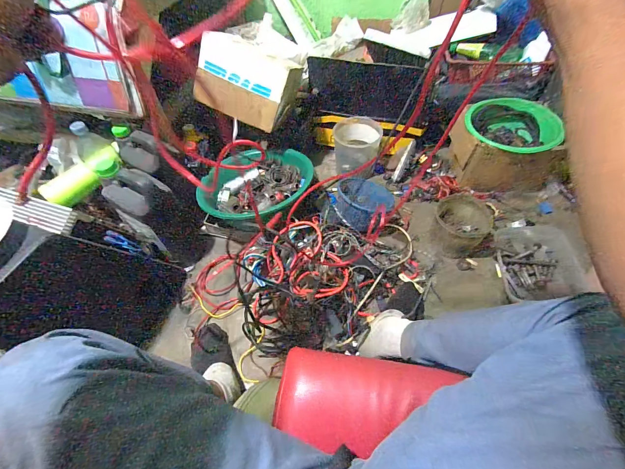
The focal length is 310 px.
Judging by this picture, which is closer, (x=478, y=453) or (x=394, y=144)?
(x=478, y=453)

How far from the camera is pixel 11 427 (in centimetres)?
27.2

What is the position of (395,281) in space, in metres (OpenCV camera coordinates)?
(0.232, 0.132, 0.852)

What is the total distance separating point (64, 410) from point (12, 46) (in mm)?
315

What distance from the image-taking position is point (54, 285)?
0.585 meters

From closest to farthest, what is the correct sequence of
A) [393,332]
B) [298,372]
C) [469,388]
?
[469,388] < [298,372] < [393,332]

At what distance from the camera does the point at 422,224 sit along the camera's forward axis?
37.63 inches

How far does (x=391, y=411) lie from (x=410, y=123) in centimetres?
89.1

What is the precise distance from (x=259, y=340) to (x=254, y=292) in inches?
4.77

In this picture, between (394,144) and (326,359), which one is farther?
(394,144)

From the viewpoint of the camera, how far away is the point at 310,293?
2.647 ft

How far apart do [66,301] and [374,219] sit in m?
0.792

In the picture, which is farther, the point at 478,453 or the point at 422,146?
the point at 422,146

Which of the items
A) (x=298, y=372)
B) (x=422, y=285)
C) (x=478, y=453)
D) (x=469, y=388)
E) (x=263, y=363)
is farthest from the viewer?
(x=422, y=285)

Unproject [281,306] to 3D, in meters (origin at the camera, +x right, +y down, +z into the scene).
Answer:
(-0.081, 0.189, 0.803)

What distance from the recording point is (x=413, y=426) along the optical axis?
1.422ft

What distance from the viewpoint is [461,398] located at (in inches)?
17.32

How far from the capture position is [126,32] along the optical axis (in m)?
0.750

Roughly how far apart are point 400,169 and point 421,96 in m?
0.244

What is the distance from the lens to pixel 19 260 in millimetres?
512

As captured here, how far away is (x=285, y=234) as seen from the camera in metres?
0.868

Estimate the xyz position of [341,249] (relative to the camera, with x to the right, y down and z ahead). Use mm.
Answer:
(82, 41, 859)

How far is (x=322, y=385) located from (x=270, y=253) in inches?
16.28
